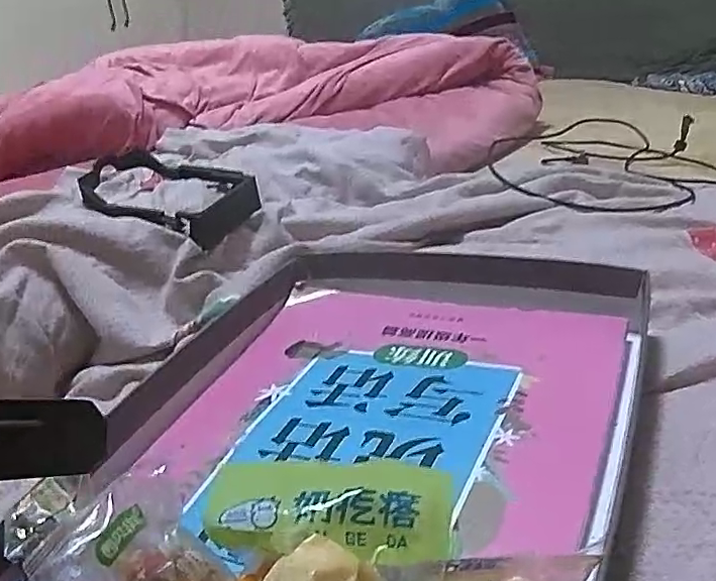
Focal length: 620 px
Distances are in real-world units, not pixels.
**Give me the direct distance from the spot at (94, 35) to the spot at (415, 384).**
Just about 2.749 m.

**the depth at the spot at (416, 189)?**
Close to 0.587 m.

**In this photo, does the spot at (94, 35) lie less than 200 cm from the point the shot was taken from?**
no

